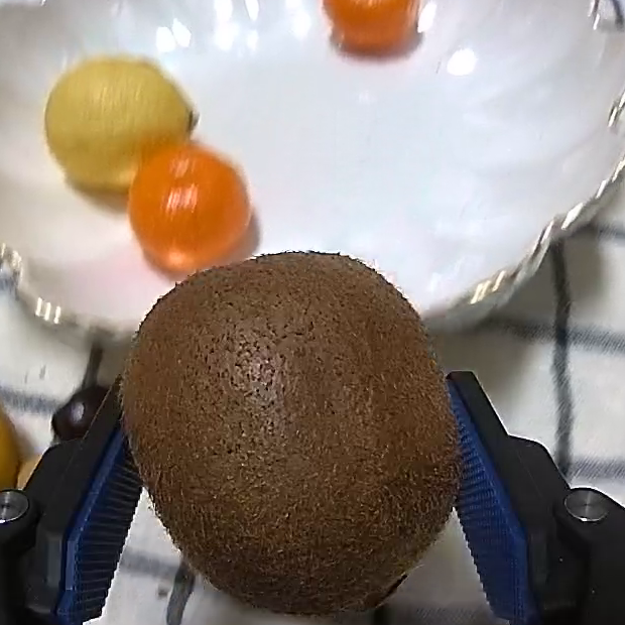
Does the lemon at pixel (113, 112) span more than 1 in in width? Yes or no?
yes
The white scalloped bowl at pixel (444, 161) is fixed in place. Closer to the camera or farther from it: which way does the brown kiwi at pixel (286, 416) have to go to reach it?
farther
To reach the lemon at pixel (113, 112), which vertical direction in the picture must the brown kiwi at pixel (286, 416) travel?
up
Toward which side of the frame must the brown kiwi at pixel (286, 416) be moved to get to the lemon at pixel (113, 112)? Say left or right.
left
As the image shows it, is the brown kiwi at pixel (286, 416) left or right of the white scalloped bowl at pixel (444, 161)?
left
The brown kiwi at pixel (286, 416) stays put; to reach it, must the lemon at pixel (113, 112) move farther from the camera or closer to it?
closer
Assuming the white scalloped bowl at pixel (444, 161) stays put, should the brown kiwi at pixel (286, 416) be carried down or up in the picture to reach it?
up
